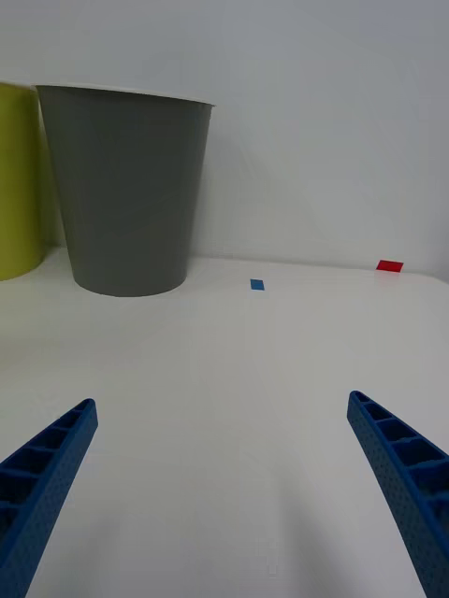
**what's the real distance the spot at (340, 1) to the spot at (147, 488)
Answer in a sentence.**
The straight-line distance between the spot at (340, 1) and the spot at (147, 488) is 0.586m.

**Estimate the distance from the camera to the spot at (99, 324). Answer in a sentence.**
From the look of it, the spot at (99, 324) is 0.404m from the camera.

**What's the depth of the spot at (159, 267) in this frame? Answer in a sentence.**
The distance between the camera and the spot at (159, 267) comes out to 0.475m.

